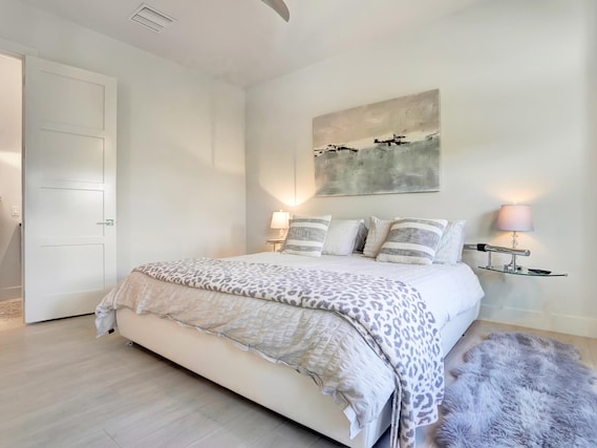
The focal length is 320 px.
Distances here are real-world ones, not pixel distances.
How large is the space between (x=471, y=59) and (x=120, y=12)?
330 centimetres

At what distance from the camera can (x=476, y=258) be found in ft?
9.88

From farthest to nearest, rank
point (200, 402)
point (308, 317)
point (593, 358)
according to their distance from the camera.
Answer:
point (593, 358), point (200, 402), point (308, 317)

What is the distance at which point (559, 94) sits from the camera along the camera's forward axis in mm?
2668

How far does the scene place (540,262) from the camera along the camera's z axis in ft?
9.03

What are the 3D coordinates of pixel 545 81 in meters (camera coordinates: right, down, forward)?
(2.04, -1.18, 2.72)

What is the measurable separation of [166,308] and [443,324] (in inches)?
63.9

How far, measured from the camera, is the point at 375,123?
11.7 feet

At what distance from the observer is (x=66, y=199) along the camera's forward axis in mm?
2995

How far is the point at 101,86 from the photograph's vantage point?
317cm

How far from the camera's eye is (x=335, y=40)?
3.53 meters

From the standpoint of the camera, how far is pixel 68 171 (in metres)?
3.00

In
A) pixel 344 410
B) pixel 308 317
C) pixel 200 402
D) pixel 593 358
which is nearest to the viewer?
pixel 344 410

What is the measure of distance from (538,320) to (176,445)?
2.91 m

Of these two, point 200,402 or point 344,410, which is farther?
point 200,402

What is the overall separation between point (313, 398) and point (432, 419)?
1.64 ft

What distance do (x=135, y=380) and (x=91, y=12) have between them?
325 cm

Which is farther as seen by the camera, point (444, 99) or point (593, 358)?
point (444, 99)

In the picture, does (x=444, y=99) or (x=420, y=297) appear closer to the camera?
(x=420, y=297)

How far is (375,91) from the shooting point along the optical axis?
360cm

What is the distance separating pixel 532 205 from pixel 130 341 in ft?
11.3

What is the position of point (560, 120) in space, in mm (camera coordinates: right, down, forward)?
(2123, -842, 2667)

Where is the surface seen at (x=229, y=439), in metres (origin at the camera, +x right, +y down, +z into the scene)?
(-0.30, 0.92, 1.36)
